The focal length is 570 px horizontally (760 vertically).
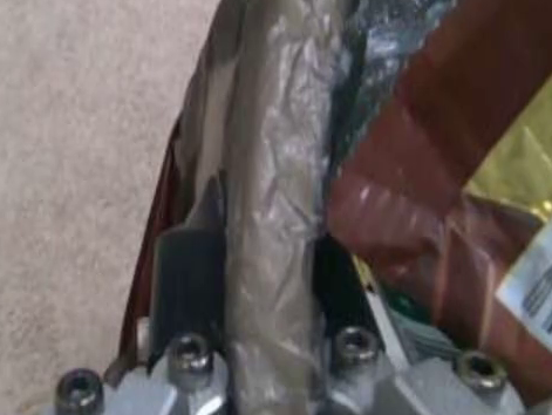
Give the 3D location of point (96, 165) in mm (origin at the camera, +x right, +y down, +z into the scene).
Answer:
(-159, -27, 487)

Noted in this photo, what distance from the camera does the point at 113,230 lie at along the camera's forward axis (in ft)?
1.522

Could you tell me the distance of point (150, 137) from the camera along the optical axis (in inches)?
20.08

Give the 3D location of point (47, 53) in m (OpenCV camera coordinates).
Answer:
(-0.223, -0.113, 0.528)

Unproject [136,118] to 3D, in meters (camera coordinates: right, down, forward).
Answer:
(-0.130, -0.062, 0.516)

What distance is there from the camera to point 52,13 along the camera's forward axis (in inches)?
21.65

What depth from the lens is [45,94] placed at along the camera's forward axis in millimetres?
507

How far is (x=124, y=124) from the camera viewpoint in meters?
0.511

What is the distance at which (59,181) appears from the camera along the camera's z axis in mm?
473

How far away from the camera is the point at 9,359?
1.314 ft

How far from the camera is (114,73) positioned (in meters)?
0.534

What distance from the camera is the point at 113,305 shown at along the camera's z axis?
436 millimetres
